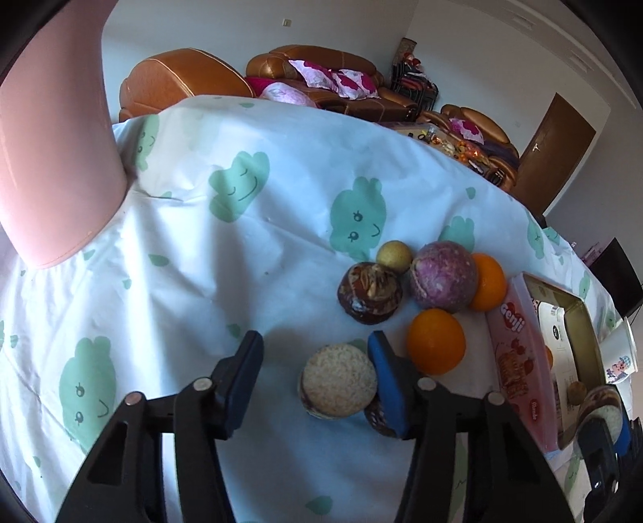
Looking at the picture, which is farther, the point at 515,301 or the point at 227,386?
the point at 515,301

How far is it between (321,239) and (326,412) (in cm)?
12.0

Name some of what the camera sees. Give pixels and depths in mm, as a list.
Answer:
- small yellow-green fruit (395, 256): 159 mm
- large purple fruit (442, 276): 133 mm
- desk cloth (201, 282): 121 mm
- pale cut-faced fruit (338, 380): 94 mm
- dark brown husked fruit (370, 298): 135 mm

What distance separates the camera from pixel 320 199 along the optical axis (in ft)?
0.564

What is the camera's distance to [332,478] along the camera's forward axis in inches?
3.48

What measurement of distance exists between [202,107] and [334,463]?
26.4 centimetres

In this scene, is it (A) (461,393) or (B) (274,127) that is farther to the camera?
(B) (274,127)

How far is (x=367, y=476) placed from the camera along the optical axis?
3.59 inches

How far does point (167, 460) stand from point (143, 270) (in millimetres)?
102

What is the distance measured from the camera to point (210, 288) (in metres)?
0.121

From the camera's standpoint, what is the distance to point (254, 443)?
0.090 meters

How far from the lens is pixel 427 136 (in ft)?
4.803

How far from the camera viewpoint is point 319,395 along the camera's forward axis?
3.65 inches

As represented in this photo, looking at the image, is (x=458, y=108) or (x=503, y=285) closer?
(x=503, y=285)

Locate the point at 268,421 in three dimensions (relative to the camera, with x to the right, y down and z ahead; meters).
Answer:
(-0.022, 0.069, 0.100)

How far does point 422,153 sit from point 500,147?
3667 mm

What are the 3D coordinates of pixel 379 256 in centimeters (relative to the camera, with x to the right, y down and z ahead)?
(4.5, -1.3, 16.6)

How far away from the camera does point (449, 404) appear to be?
0.201 feet
